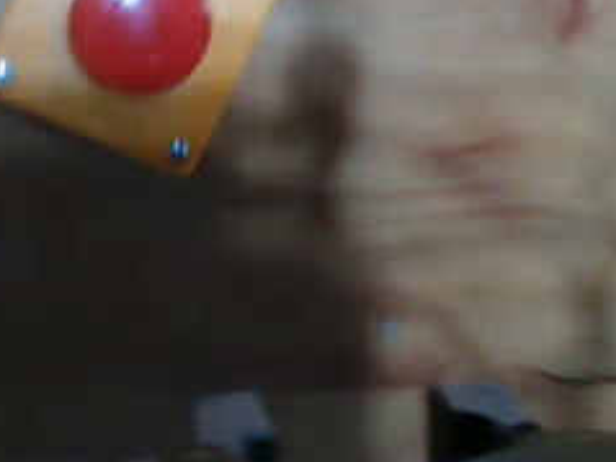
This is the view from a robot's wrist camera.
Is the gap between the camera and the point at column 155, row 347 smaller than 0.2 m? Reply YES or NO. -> NO.
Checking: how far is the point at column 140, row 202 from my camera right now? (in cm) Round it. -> 42 cm.
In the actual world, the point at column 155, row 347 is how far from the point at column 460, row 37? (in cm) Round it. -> 16 cm.
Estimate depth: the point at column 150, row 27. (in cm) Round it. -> 31 cm.
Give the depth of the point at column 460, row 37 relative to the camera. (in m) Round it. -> 0.43 m.
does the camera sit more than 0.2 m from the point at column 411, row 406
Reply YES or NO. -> YES.
